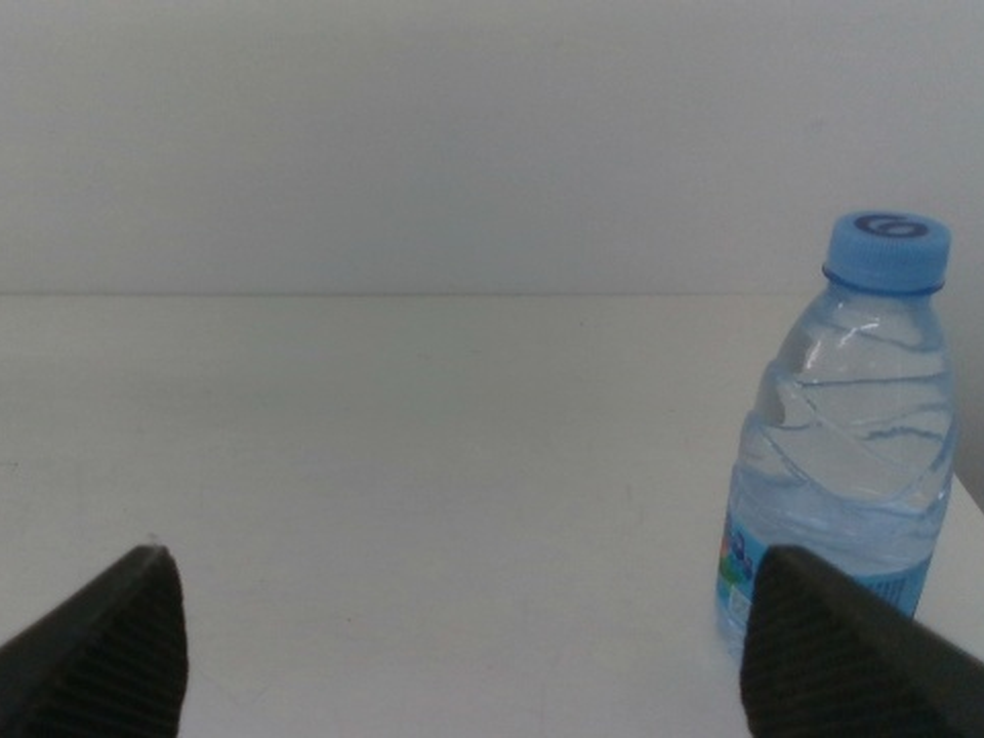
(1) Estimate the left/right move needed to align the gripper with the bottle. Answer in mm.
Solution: right 116
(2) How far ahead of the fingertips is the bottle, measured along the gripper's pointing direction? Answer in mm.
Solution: 142
